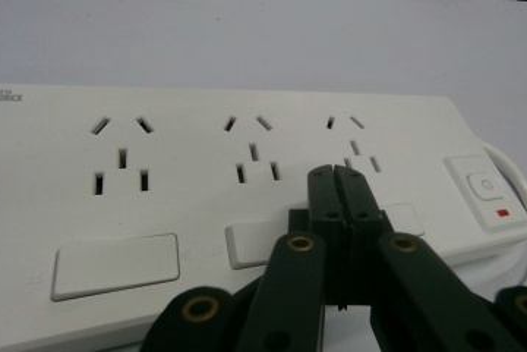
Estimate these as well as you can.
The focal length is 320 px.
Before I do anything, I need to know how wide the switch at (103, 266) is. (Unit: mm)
around 14mm
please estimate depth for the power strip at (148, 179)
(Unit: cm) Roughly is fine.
around 10cm
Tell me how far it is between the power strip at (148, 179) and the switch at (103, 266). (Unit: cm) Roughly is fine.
around 3cm
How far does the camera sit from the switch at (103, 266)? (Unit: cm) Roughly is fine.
around 8cm
